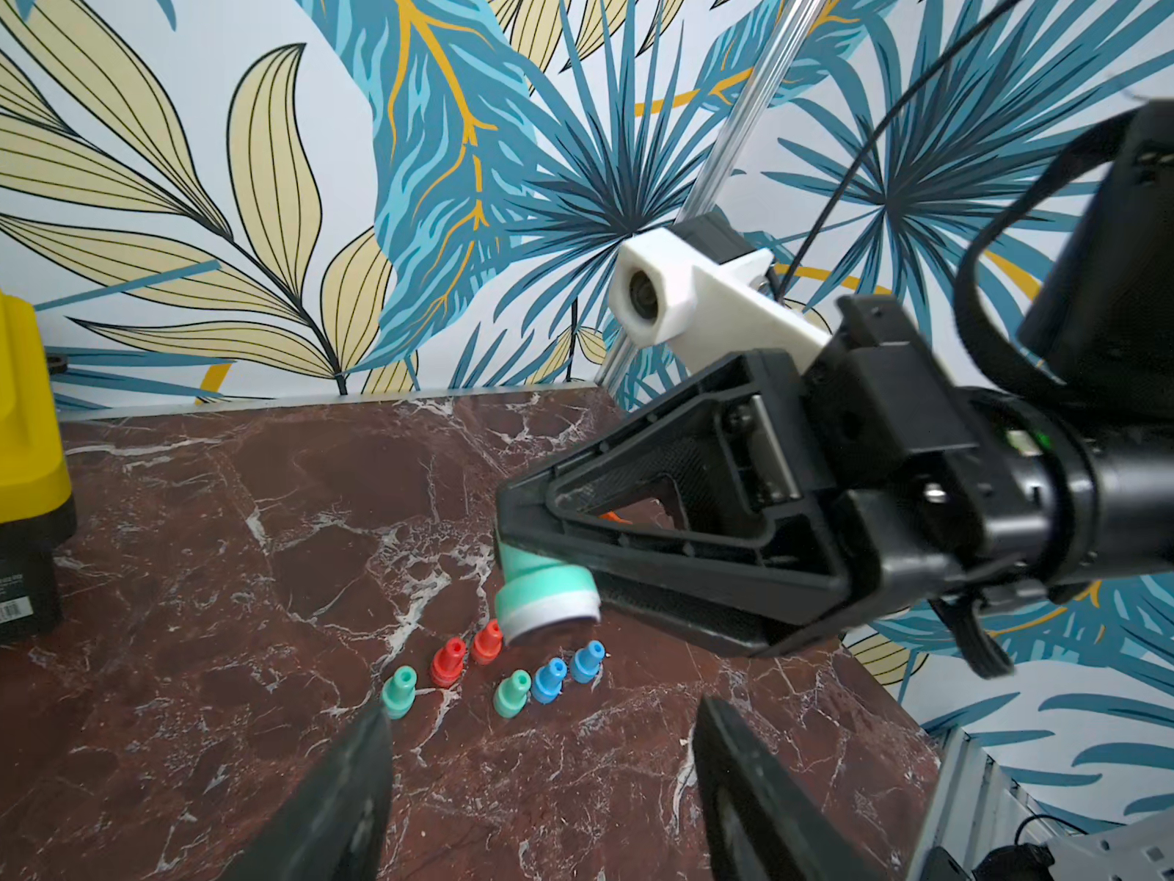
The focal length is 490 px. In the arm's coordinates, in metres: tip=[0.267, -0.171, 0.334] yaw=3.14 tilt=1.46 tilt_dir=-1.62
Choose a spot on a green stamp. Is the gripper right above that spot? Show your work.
Green stamp: at (546, 595)
Where the gripper would land: below the picture
Gap right in the picture: about 0.001 m
Gap up in the picture: about 0.027 m
Picture right, in the arm's axes = (cos(yaw), sin(yaw)) = (cos(3.14), sin(3.14)) = (-1.000, 0.002)
Picture up, in the arm's axes = (-sin(yaw), cos(yaw)) = (-0.002, -1.000)
Move = gap right * picture right + gap up * picture up = 0.001 * (-1.000, 0.002) + 0.027 * (-0.002, -1.000) = (-0.001, -0.027) m
Target = tip + move = (0.267, -0.171) + (-0.001, -0.027) = (0.266, -0.198) m
Length of the move = sqrt((-0.001)^2 + (-0.027)^2) = 0.027 m
Lined up (within 0.02 m)? 0.027 >= 0.02, so no
